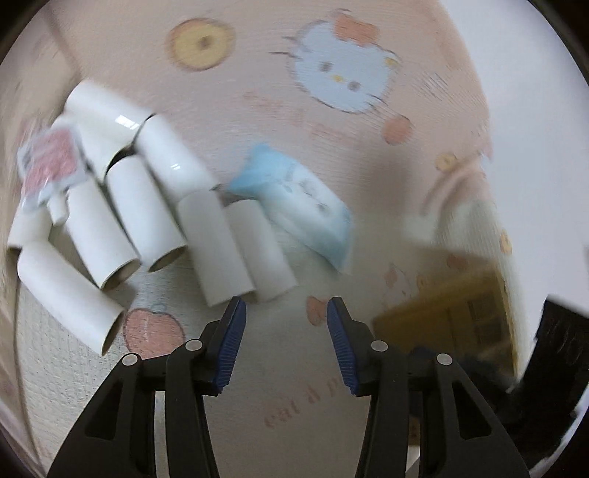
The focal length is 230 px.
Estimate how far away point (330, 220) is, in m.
0.269
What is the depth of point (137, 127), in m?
0.154
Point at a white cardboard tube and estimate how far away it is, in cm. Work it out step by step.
Pixel: (268, 267)
Edge pixels: (236, 202), (279, 294)
Span in the image = √((279 − 236)² + (294 − 202)²) = 102 px
Actual span ≈ 9.9 cm
Distance from the camera = focal length × actual span ÷ span in the image = 230 × 9.9 ÷ 102 = 22.3 cm
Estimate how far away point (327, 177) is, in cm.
35.0
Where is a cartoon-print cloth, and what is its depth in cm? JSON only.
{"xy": [367, 92], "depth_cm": 26.9}
